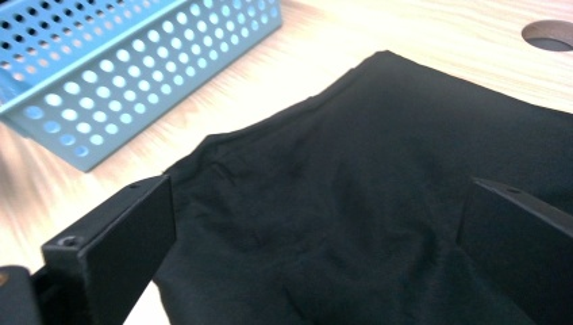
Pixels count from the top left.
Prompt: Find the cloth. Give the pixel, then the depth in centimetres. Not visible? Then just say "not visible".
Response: column 352, row 190, 17 centimetres

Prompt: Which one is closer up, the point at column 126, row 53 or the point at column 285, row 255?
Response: the point at column 285, row 255

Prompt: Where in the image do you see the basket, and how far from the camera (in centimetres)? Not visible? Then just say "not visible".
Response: column 137, row 61, 24 centimetres

